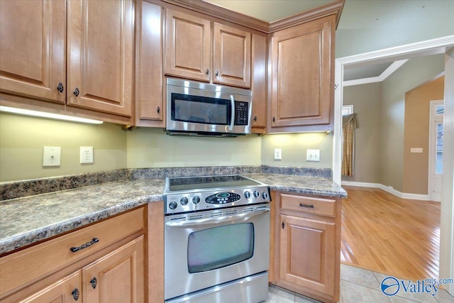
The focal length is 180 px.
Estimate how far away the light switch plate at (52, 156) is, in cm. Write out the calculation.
Opposite edges: (51, 146), (51, 166)
True size ≈ 12.3 cm
Apparent size = 166 - 146 = 20 px
Depth = focal length · true size / apparent size = 180 · 12.3 / 20 = 110.7 cm
